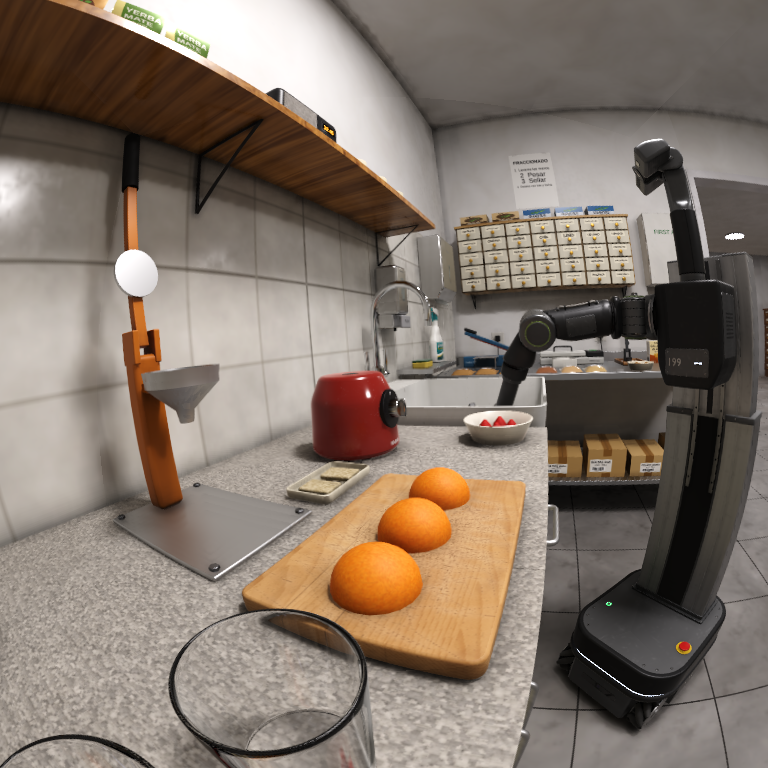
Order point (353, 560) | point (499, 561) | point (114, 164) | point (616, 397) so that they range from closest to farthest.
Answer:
point (353, 560) → point (499, 561) → point (114, 164) → point (616, 397)

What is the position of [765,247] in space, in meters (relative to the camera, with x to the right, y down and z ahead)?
(7.504, -2.685, 3.961)

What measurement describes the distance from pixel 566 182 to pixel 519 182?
1.085 ft

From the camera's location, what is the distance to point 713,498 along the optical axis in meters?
0.610

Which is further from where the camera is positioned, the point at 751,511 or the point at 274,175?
the point at 751,511

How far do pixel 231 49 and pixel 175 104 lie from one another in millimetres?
456

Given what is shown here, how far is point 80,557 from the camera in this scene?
0.288m

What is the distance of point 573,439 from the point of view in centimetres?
223.5

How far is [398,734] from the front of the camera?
13.6cm

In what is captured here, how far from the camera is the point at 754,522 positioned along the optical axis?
1.134 m

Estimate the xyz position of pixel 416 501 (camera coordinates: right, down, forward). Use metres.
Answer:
(0.031, 0.112, 0.335)

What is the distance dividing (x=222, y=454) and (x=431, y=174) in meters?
2.269

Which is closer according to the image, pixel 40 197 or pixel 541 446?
pixel 40 197

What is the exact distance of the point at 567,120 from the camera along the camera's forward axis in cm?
188.1

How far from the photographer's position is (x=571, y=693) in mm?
699

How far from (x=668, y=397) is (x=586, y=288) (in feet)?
3.042

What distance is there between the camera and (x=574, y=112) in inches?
72.56

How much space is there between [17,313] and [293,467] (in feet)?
1.716

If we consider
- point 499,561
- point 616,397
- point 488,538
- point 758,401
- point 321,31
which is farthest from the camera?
point 758,401

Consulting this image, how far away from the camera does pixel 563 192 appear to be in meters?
2.014

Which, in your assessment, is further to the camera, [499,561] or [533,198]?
[533,198]

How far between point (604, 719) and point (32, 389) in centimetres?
144.8

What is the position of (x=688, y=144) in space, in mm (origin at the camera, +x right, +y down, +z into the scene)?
(2141, -1684, 1524)
